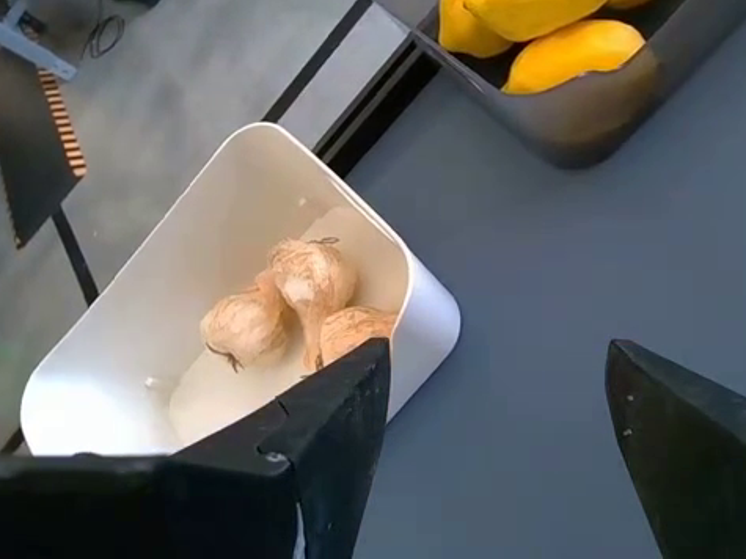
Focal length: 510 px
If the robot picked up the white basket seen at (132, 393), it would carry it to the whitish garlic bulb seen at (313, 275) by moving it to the right in the frame.
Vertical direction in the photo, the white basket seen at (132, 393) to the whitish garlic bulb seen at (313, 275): up.
